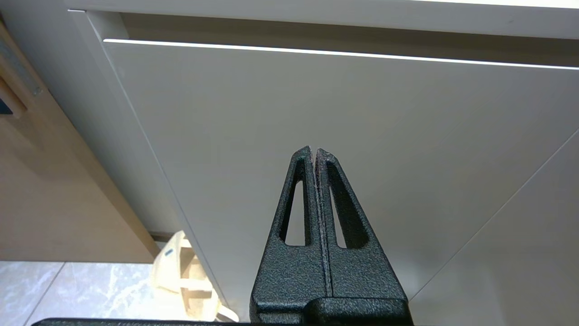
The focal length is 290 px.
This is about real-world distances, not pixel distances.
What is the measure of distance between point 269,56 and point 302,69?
23 mm

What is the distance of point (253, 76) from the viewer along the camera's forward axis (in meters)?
0.192

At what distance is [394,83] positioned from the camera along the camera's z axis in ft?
0.627

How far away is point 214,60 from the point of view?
0.628 feet

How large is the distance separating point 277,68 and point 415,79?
0.089 metres

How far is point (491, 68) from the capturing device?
0.622 ft

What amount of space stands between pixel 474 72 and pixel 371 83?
0.222 ft

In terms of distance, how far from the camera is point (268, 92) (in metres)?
0.200

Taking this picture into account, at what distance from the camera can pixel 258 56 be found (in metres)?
0.190

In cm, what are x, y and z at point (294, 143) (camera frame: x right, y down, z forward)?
(0.3, -1.9, 23.5)

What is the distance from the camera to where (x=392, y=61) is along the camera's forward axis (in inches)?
7.40

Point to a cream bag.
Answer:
[181, 271]

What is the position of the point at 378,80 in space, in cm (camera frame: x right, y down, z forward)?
(5.8, -5.6, 19.1)

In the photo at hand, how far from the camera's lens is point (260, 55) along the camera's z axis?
0.622ft

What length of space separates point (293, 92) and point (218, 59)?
0.054 m
